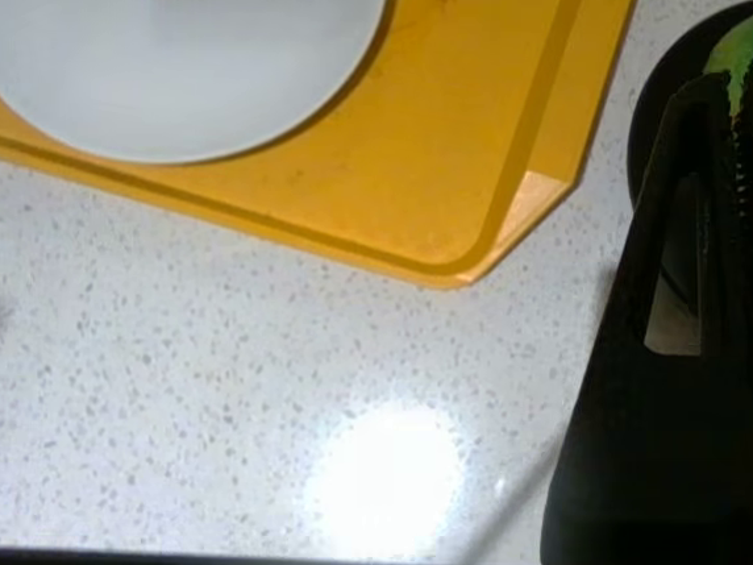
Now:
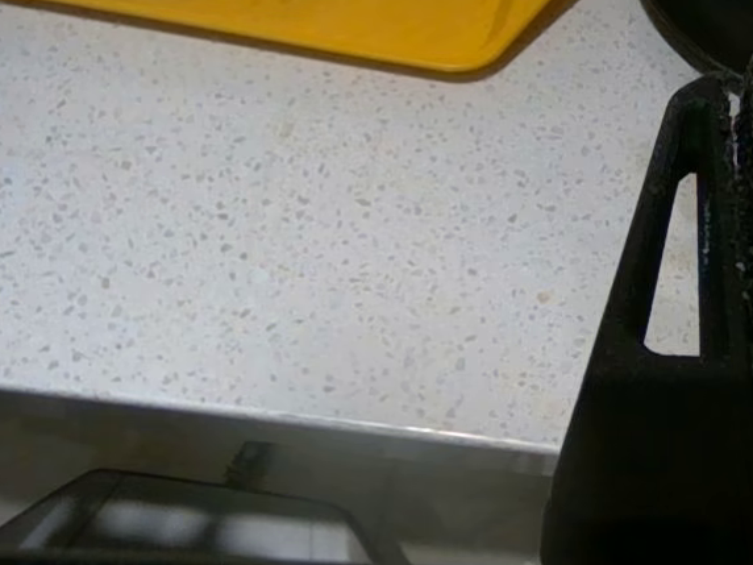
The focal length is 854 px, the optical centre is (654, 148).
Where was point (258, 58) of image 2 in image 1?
[264, 246]
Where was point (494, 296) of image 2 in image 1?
[454, 518]
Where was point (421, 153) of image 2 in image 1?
[405, 364]
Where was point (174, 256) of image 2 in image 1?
[188, 456]
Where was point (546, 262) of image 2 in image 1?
[503, 488]
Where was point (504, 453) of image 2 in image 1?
out of view
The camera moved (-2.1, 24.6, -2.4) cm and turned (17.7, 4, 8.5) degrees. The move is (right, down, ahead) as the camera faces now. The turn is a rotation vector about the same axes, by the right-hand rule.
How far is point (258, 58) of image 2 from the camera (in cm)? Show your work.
Same point in image 1: (264, 246)
Lens distortion: small
Corrected for the turn = (264, 246) rotated by (-17.7, -4, -8.5) degrees = (187, 614)
Shift in y = 614 - 58 = 556 px
Pixels from centre = 614 - 148 = 466 px
Depth = (focal length * move down - pixels from centre * move ahead) / shift = (854 * 24.6 - 466 * (-2.4)) / 556 = (21008.4 - (-1118.4)) / 556 = 22126.8 / 556 = 39.8 cm
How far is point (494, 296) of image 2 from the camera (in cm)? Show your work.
Same point in image 1: (454, 518)
Lens distortion: small
Corrected for the turn = (454, 518) rotated by (-17.7, -4, -8.5) degrees = (431, 946)
Shift in y = 946 - 296 = 650 px
Pixels from centre = 946 - 148 = 798 px
Depth = (focal length * move down - pixels from centre * move ahead) / shift = (854 * 24.6 - 798 * (-2.4)) / 650 = (21008.4 - (-1915.2)) / 650 = 22923.6 / 650 = 35.3 cm
